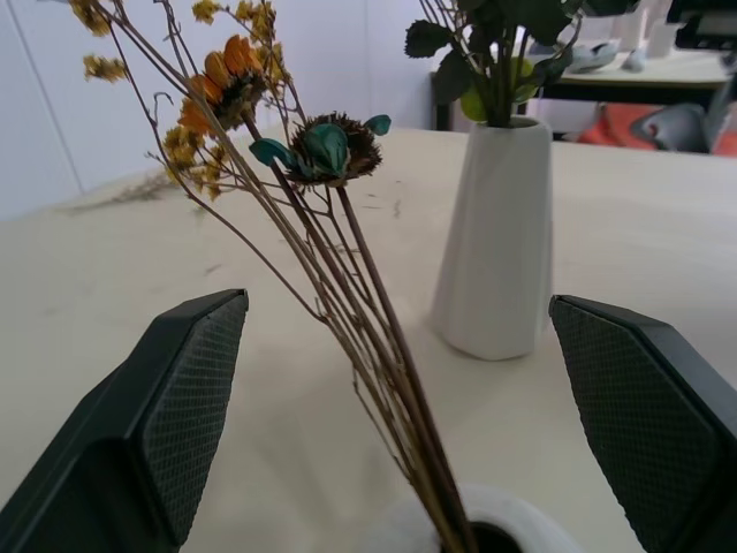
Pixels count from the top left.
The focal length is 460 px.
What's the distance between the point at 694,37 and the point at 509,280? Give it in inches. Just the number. 6.2
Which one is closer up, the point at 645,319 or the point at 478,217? point at 645,319
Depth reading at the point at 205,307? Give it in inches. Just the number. 3.4
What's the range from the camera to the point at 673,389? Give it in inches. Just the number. 2.6
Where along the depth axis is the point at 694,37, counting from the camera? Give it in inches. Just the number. 9.2
